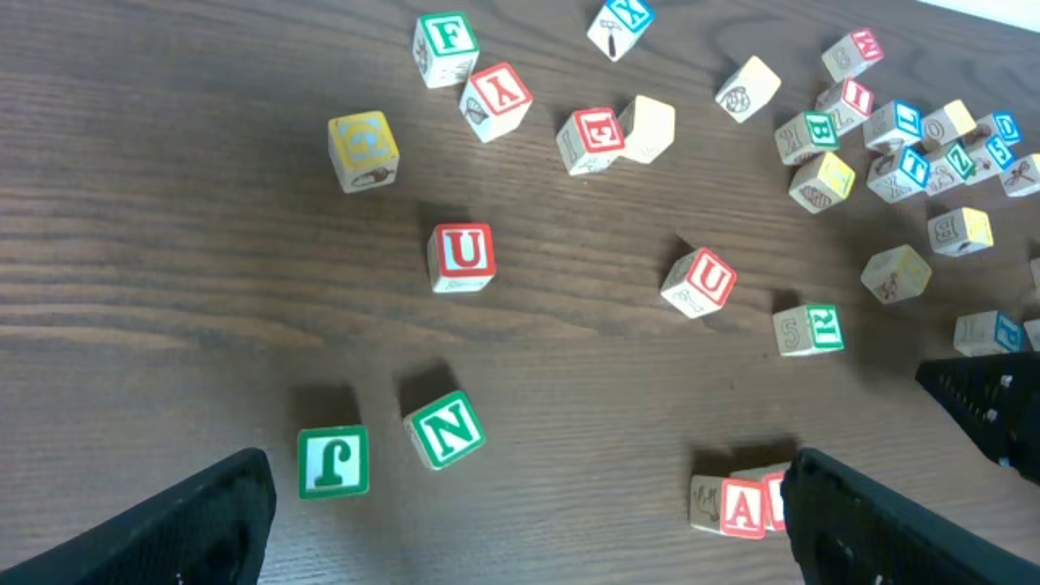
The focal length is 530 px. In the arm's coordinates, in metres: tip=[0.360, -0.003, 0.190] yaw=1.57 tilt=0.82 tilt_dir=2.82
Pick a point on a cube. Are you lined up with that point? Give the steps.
Cube: at (333, 447)
Going straight down, the gripper lands at: (395, 468)
Offset right in the image: about -0.032 m
Offset up in the image: about 0.009 m
Image right, in the arm's axes = (cos(yaw), sin(yaw)) = (cos(1.57), sin(1.57)) = (0.001, 1.000)
Image up, in the arm's axes = (-sin(yaw), cos(yaw)) = (-1.000, 0.001)
Move = offset right * image right + offset up * image up = -0.032 * (0.001, 1.000) + 0.009 * (-1.000, 0.001) = (-0.009, -0.032) m
New position = tip + move = (0.360, -0.003) + (-0.009, -0.032) = (0.351, -0.035) m
Distance to move = sqrt((-0.009)^2 + (-0.032)^2) = 0.033 m
Lined up (within 0.02 m)? 0.033 >= 0.02, so no
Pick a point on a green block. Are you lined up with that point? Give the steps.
Green block: at (446, 429)
Going straight down, the gripper lands at: (395, 468)
Offset right in the image: about 0.019 m
Offset up in the image: about 0.018 m
Image right, in the arm's axes = (cos(yaw), sin(yaw)) = (cos(1.57), sin(1.57)) = (0.001, 1.000)
Image up, in the arm's axes = (-sin(yaw), cos(yaw)) = (-1.000, 0.001)
Move = offset right * image right + offset up * image up = 0.019 * (0.001, 1.000) + 0.018 * (-1.000, 0.001) = (-0.018, 0.019) m
New position = tip + move = (0.360, -0.003) + (-0.018, 0.019) = (0.342, 0.016) m
Distance to move = sqrt((-0.018)^2 + 0.019^2) = 0.026 m
Lined up (within 0.02 m)? 0.026 >= 0.02, so no
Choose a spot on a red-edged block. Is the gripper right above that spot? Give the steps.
Red-edged block: at (741, 525)
Going straight down, the gripper lands at: (395, 468)
Offset right in the image: about 0.190 m
Offset up in the image: about -0.030 m
Image right, in the arm's axes = (cos(yaw), sin(yaw)) = (cos(1.57), sin(1.57)) = (0.001, 1.000)
Image up, in the arm's axes = (-sin(yaw), cos(yaw)) = (-1.000, 0.001)
Move = offset right * image right + offset up * image up = 0.190 * (0.001, 1.000) + (-0.030) * (-1.000, 0.001) = (0.030, 0.190) m
New position = tip + move = (0.360, -0.003) + (0.030, 0.190) = (0.390, 0.187) m
Distance to move = sqrt(0.030^2 + 0.190^2) = 0.192 m
Lined up (within 0.02 m)? 0.192 >= 0.02, so no
